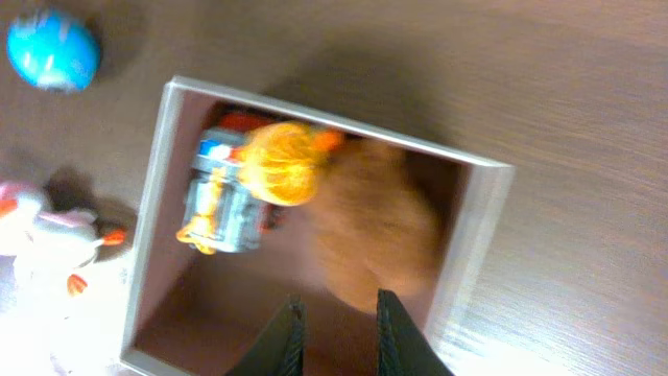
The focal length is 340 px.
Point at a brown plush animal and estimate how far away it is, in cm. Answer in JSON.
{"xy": [377, 224], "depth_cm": 19.5}
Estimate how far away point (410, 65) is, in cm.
26.5
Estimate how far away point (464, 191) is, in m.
0.260
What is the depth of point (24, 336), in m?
0.361
